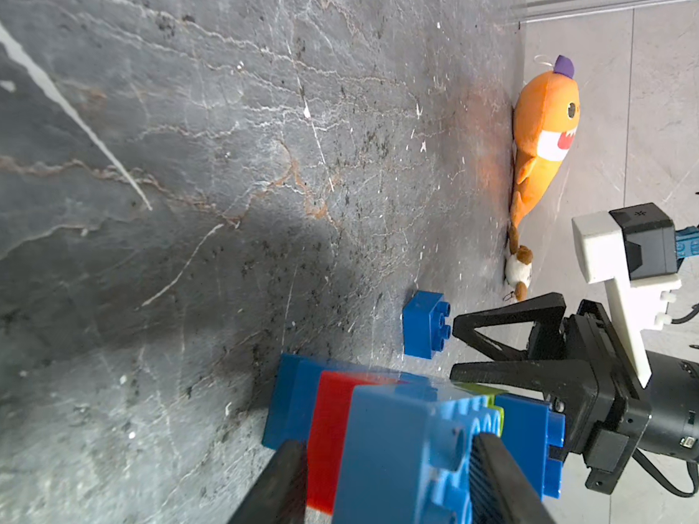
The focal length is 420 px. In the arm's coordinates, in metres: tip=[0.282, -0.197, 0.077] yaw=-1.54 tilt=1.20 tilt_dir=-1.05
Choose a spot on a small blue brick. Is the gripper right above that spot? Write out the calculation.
Small blue brick: at (425, 331)
Going straight down, the gripper lands at: (388, 464)
Offset right in the picture ≈ 0.173 m
Offset up in the picture ≈ -0.014 m, after correcting for the viewing angle (in raw pixels, the point is above the landing spot)
Picture right, in the arm's axes = (cos(yaw), sin(yaw)) = (cos(-1.54), sin(-1.54)) = (0.031, -1.000)
Picture up, in the arm's axes = (-sin(yaw), cos(yaw)) = (1.000, 0.031)
Move = offset right · picture right + offset up · picture up = 0.173 · (0.031, -1.000) + (-0.014) · (1.000, 0.031) = (-0.009, -0.173) m
New position = tip + move = (0.282, -0.197) + (-0.009, -0.173) = (0.273, -0.370) m
Length of the move = √((-0.009)² + (-0.173)²) = 0.173 m
Lined up (within 0.02 m)? 0.173 ≥ 0.02, so no
